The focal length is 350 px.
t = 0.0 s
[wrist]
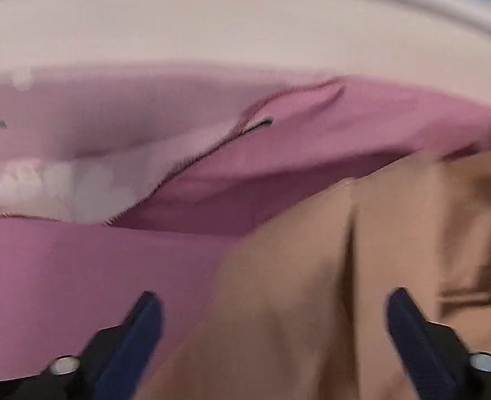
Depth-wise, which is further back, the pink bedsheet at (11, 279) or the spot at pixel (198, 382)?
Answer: The pink bedsheet at (11, 279)
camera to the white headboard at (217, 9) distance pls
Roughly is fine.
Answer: About 18 cm
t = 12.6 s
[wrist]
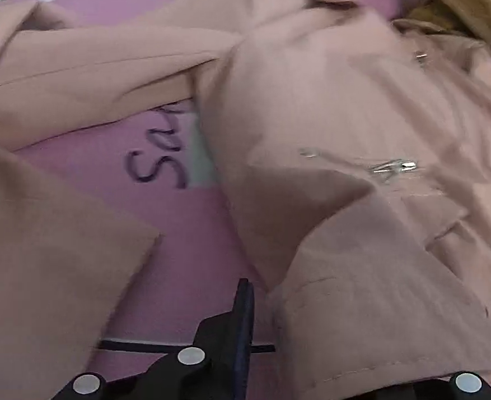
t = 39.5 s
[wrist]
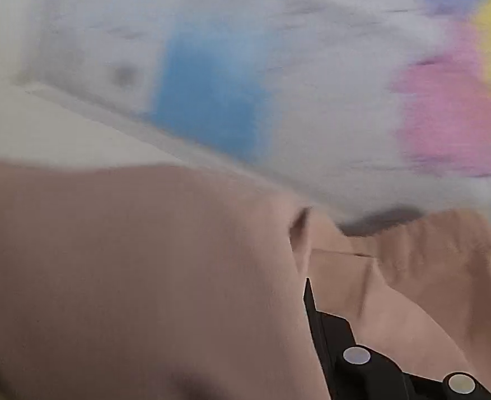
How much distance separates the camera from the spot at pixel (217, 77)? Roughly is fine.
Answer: About 22 cm
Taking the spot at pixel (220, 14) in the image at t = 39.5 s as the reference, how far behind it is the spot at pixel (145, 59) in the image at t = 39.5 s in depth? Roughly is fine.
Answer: About 3 cm
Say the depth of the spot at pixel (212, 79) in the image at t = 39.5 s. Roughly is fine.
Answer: About 22 cm
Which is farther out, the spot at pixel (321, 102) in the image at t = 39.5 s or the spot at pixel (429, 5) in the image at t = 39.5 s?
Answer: The spot at pixel (321, 102) in the image at t = 39.5 s
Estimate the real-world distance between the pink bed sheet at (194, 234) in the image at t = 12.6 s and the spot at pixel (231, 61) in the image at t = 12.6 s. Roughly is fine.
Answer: About 13 cm
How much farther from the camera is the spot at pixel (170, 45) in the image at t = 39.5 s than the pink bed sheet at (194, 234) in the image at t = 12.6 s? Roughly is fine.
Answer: 3 cm
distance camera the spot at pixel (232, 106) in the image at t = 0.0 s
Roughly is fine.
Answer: About 24 cm
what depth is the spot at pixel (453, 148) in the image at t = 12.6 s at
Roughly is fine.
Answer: About 26 cm
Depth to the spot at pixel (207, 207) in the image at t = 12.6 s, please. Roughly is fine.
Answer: About 20 cm
